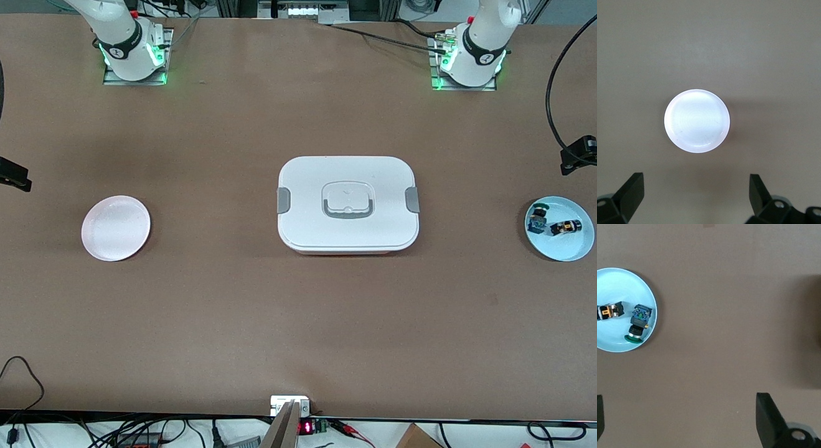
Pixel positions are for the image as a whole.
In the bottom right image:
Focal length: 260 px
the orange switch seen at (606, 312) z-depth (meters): 0.531
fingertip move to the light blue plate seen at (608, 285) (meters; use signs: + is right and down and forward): [-0.183, -0.062, 0.400]
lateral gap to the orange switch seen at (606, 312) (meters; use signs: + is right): -0.180
